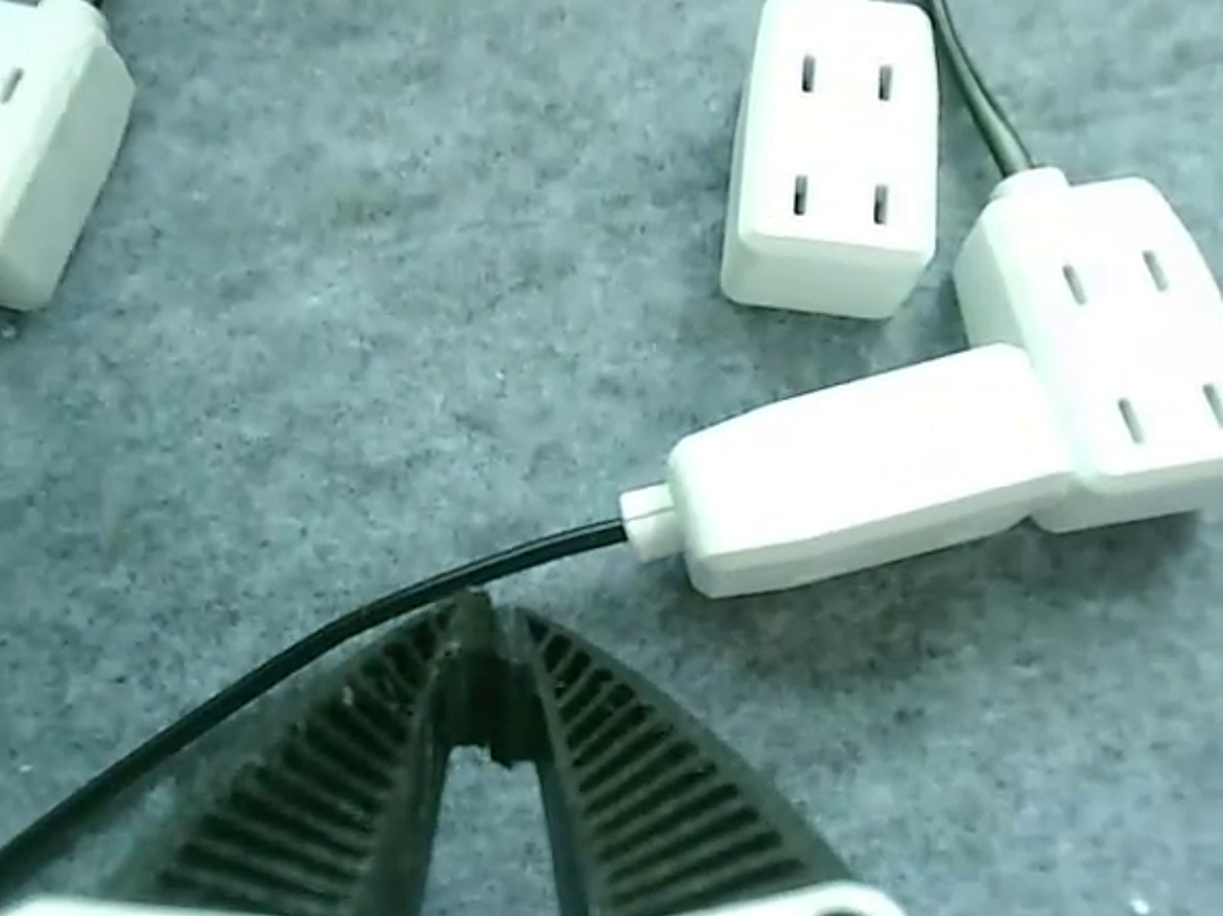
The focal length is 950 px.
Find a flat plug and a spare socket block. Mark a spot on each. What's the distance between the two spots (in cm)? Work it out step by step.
Flat plug: at (851, 472), depth ≈ 12.3 cm
Spare socket block: at (834, 127), depth ≈ 14.6 cm
Offset in the image plane ≈ 5.2 cm
Depth offset = 14.6 - 12.3 = 2.3 cm
Total distance = sqrt(offset in the image plane^2 + depth offset^2) = sqrt(5.2^2 + 2.3^2) = 5.7 cm
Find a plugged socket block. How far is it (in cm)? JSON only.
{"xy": [1118, 347], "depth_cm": 13.1}
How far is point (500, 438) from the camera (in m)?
0.154
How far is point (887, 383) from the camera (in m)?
0.127
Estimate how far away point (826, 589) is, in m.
0.145
